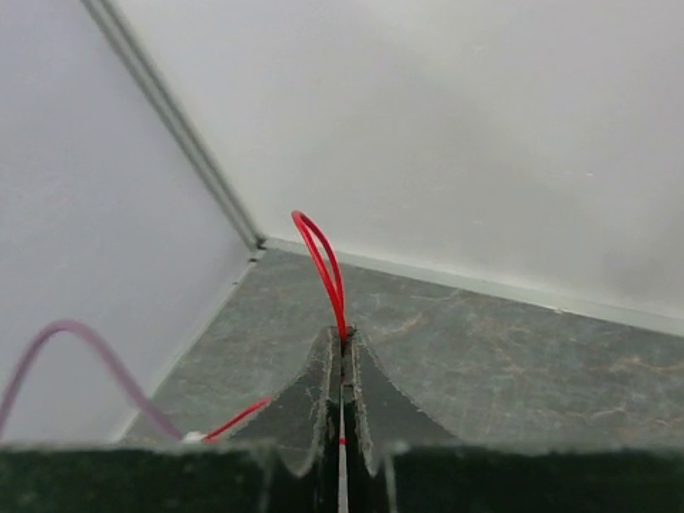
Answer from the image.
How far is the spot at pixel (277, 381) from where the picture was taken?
792 mm.
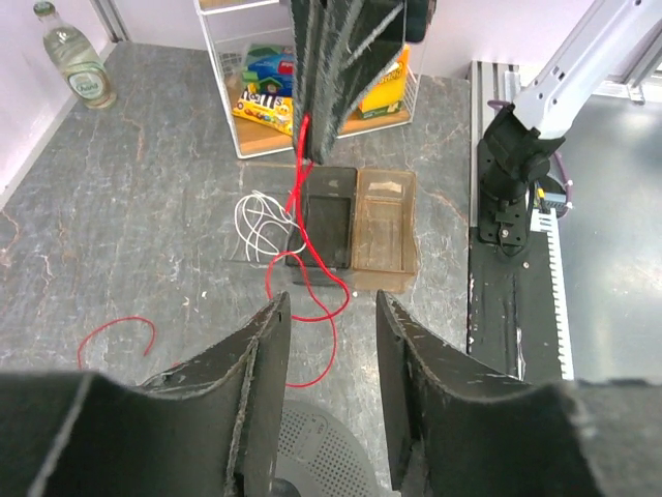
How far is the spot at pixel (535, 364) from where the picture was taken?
499 mm.
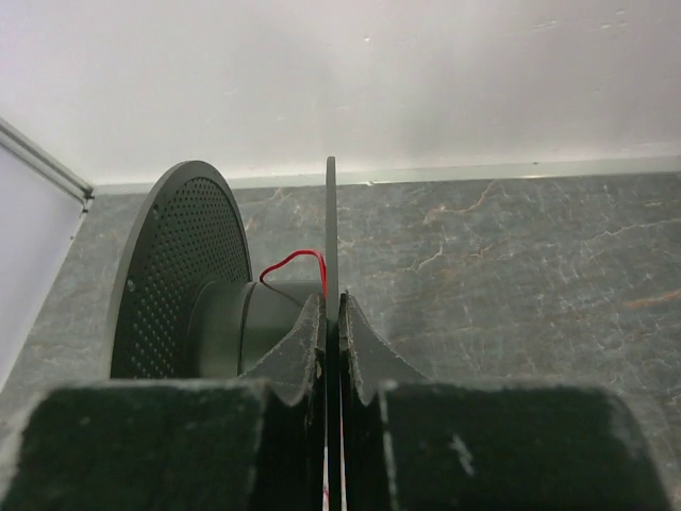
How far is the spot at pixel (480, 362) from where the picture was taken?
441 mm.
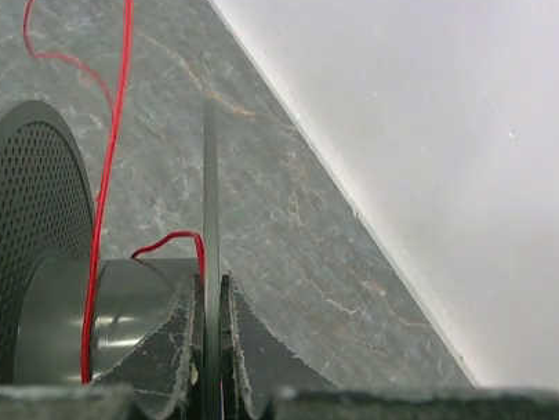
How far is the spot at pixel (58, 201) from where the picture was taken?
201 mm.
